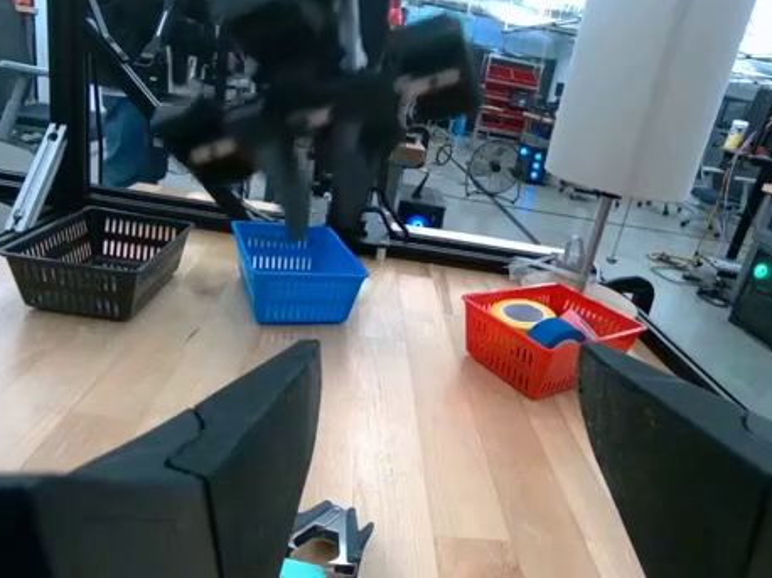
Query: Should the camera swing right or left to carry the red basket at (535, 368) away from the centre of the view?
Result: left
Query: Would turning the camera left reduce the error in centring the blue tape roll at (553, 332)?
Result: no
